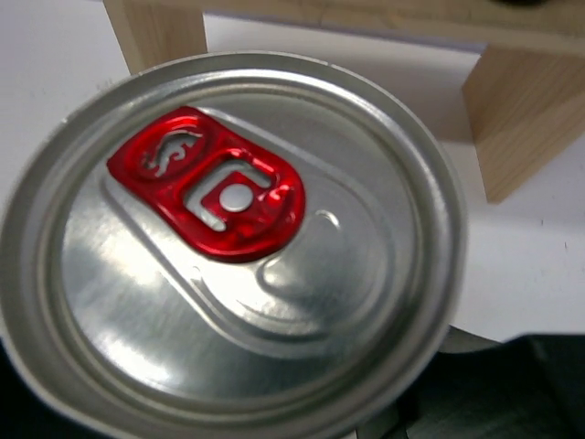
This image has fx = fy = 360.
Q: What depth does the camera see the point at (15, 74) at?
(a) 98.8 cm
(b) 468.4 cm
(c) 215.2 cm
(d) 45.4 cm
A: d
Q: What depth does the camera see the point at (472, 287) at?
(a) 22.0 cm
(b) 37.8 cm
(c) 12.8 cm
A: b
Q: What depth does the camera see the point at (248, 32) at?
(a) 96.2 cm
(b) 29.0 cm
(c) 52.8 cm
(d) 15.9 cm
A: c
